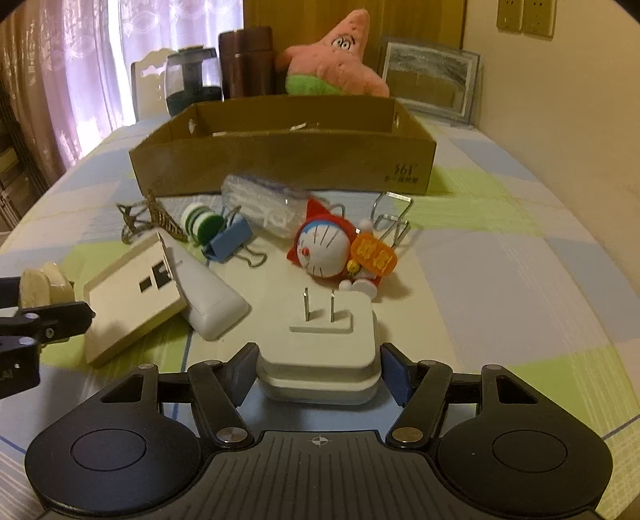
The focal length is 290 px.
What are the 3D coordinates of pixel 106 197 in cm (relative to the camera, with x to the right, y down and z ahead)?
(-29.0, -10.8, 32.2)

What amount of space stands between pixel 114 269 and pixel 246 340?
0.141 meters

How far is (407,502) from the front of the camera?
3.8 centimetres

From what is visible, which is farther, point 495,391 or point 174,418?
point 174,418

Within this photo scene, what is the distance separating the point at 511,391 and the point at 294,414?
113 millimetres

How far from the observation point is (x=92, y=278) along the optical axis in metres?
0.220

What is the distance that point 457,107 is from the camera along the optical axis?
0.511 meters

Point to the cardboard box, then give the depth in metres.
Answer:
(279, 168), 0.292 metres

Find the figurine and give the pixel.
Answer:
(323, 252)

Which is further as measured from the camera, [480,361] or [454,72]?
[454,72]

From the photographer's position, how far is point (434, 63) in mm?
486

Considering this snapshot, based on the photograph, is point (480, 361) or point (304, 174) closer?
point (480, 361)

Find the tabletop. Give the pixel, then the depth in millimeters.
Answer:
(500, 280), 222 millimeters

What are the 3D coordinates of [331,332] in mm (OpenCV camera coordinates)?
(6, 25, 133)

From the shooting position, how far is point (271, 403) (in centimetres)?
15.5

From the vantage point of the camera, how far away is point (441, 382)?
8.0cm

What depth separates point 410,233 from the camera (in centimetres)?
26.3

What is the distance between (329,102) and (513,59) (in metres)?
0.375

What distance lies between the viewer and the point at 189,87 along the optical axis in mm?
492

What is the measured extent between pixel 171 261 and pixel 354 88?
473 millimetres
